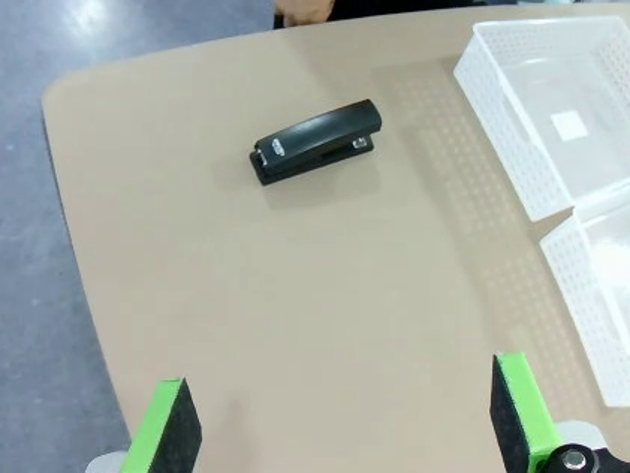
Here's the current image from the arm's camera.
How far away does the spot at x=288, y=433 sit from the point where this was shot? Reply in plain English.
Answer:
The spot at x=288, y=433 has a depth from the camera of 0.415 metres.
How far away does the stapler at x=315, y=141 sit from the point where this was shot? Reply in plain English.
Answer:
The stapler at x=315, y=141 has a depth from the camera of 0.457 metres.
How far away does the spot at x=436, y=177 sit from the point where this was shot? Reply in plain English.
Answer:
The spot at x=436, y=177 has a depth from the camera of 0.533 metres.
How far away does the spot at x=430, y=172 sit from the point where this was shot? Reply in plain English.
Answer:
The spot at x=430, y=172 has a depth from the camera of 0.532 metres.
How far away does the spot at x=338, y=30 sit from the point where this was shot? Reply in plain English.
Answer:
The spot at x=338, y=30 has a depth from the camera of 0.566 metres.
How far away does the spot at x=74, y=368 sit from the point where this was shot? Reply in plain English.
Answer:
The spot at x=74, y=368 has a depth from the camera of 1.192 metres.
